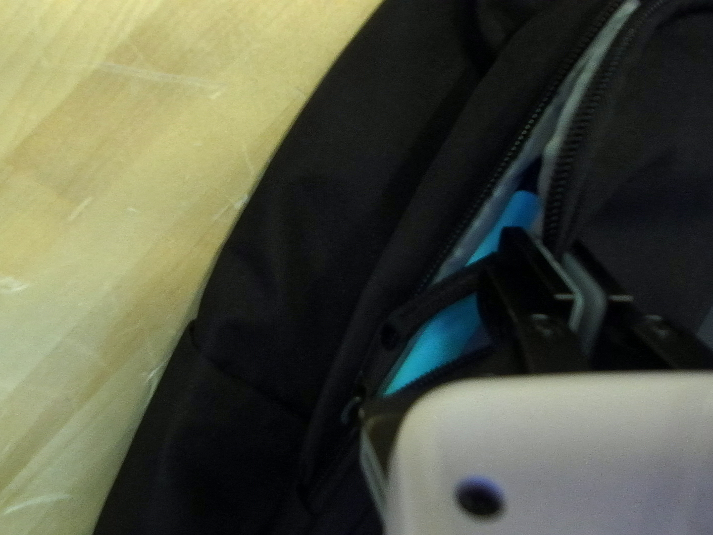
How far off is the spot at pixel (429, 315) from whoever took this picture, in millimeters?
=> around 159 mm
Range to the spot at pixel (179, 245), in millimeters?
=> around 196 mm
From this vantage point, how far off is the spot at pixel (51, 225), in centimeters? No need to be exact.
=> around 16 cm
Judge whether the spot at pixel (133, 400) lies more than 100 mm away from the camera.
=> yes
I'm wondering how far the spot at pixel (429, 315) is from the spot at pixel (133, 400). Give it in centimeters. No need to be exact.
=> around 14 cm
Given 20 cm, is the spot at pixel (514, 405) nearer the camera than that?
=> yes
